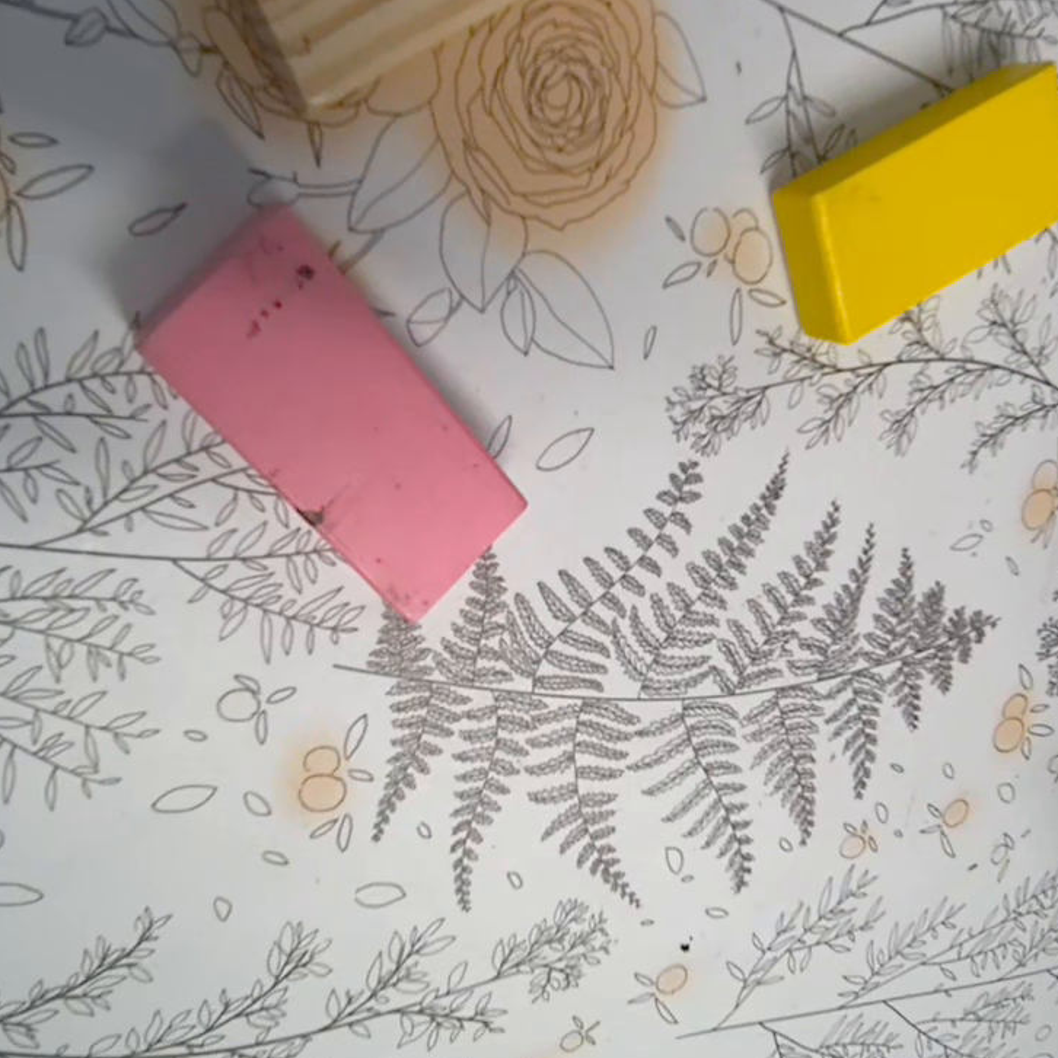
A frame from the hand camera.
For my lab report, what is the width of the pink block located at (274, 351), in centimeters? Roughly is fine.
It's about 3 centimeters across.
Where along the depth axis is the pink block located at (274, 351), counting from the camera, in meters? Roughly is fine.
Around 0.14 meters.
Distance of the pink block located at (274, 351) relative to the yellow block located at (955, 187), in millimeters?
It's about 128 millimeters.
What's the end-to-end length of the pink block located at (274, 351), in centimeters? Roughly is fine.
Roughly 6 centimeters at its longest.
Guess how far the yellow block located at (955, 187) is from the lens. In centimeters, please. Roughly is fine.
I'd estimate 18 centimeters.
